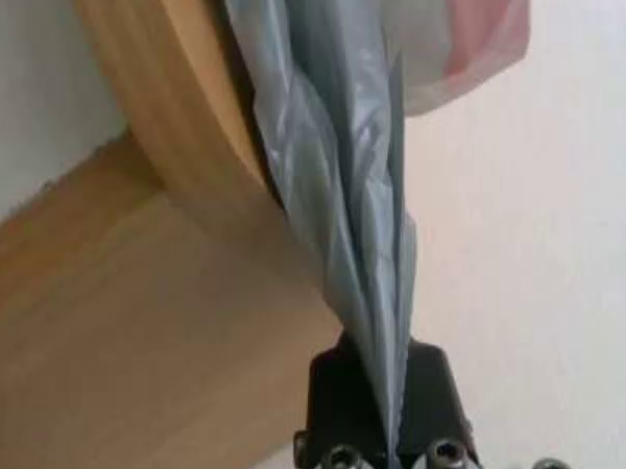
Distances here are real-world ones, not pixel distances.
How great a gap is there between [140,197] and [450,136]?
0.34 meters

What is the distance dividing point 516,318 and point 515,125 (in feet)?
0.37

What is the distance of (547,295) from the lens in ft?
1.18

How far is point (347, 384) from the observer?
11.1cm

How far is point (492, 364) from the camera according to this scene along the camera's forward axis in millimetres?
358

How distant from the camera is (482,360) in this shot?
0.36 meters

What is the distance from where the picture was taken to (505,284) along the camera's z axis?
367 mm

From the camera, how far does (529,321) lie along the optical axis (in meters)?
0.36

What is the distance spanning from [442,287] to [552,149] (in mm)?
113

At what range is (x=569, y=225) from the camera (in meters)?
0.36

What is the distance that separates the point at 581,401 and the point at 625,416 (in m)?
0.03

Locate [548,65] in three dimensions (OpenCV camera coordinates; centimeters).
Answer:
(18.1, -9.8, 39.2)

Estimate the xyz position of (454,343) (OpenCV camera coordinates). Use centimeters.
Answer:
(10.4, 6.0, 36.8)

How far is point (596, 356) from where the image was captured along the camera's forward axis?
1.121 feet

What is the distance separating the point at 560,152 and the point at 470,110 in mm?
72

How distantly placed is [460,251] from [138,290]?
0.31m

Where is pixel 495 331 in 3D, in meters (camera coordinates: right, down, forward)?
(0.133, 0.053, 0.362)

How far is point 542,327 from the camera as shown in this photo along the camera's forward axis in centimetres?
35.5
